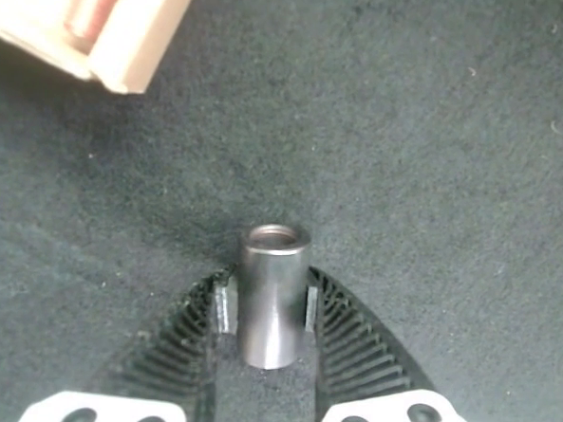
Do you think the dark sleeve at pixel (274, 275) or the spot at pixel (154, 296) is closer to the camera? The dark sleeve at pixel (274, 275)
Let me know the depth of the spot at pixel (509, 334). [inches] 7 inches
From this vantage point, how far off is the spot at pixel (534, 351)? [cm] 17 centimeters
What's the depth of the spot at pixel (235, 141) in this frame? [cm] 13 centimeters
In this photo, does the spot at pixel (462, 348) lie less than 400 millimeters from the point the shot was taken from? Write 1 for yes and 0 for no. 1
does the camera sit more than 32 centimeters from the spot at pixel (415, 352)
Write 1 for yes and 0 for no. 0
